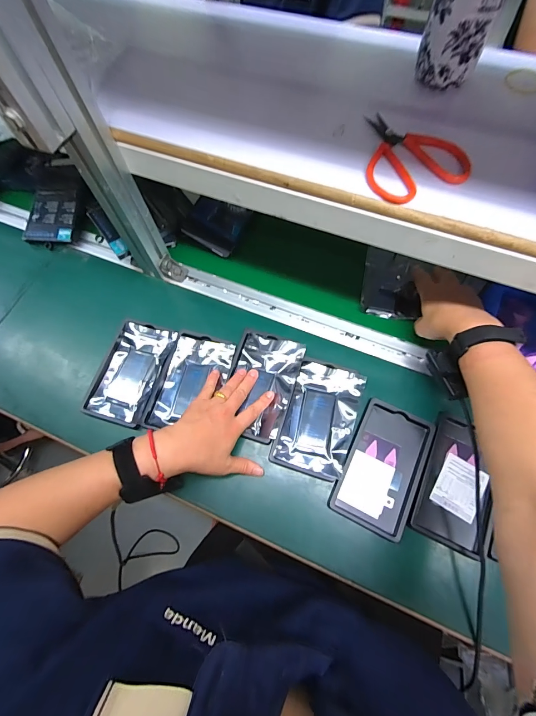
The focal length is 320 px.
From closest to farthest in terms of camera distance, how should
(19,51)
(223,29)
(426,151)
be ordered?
(19,51) < (426,151) < (223,29)

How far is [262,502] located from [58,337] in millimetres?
415

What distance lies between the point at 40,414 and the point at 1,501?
0.19 metres

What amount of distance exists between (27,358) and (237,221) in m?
0.41

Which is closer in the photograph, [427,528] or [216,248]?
[427,528]

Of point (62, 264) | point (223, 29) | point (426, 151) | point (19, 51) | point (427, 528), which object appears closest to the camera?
point (19, 51)

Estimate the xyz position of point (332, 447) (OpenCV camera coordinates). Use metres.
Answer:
(0.087, 0.122, 0.435)

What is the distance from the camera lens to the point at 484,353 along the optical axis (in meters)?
0.35

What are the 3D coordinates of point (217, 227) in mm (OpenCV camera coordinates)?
(-89, -229, 564)

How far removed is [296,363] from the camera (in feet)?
1.56

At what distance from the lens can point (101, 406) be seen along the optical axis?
1.545ft

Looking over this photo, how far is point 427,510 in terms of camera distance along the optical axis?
415 mm

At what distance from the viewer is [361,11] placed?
2.145 feet

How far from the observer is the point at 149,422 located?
1.518ft

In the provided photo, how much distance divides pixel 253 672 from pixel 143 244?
496 millimetres

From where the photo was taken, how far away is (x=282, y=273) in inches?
26.29

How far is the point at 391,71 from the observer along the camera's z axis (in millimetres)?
518

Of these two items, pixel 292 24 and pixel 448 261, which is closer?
pixel 448 261

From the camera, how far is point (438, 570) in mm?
407

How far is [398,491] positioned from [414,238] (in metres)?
0.31

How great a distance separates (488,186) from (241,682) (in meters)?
0.44

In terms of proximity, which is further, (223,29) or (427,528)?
(223,29)

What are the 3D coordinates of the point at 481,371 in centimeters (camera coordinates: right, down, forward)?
(23.0, 1.4, 34.5)
